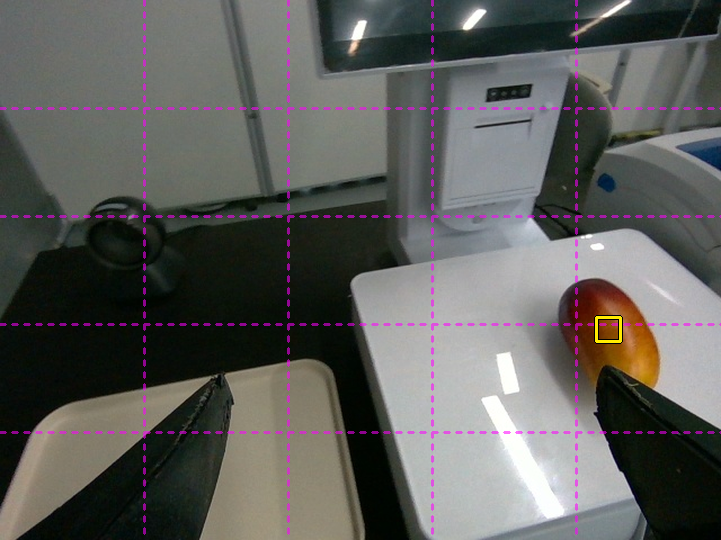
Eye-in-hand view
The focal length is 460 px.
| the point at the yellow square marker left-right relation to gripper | right |
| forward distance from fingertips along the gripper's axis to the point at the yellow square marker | 207 mm |
